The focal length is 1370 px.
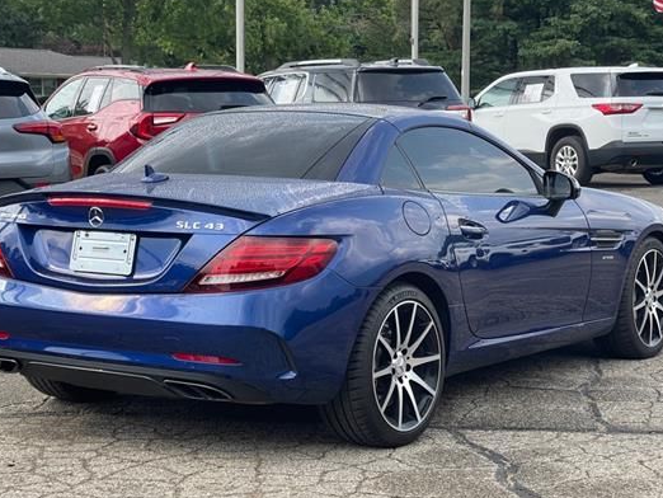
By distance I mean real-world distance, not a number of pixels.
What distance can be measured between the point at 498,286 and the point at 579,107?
549 inches

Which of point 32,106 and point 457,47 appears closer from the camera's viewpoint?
point 32,106

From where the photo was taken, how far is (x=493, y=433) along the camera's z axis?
580cm

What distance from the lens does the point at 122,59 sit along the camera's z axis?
43.9 metres

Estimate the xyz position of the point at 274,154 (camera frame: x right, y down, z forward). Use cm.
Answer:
(-25, -41, 601)

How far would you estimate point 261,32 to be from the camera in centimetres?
6217

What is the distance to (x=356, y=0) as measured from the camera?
235ft

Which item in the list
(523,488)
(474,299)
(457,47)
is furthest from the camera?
(457,47)

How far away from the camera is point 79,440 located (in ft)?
19.0

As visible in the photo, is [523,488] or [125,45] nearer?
[523,488]

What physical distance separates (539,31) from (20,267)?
194 feet

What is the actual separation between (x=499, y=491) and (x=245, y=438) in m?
1.26

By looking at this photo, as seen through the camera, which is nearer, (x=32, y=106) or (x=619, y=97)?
(x=32, y=106)

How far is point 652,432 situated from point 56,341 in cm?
251

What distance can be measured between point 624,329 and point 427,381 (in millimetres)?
1862

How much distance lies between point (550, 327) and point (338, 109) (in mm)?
1466

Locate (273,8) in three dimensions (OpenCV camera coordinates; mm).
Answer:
(-2609, -10863, 62034)

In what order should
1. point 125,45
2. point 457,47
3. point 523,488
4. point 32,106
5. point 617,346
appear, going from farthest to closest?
point 457,47, point 125,45, point 32,106, point 617,346, point 523,488

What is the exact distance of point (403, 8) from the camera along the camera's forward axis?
226 feet

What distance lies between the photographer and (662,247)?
297 inches

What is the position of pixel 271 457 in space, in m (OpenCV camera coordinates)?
(-0.24, 0.83, 5.46)

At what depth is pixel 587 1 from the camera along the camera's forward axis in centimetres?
6099

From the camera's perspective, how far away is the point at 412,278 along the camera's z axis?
5.70 metres
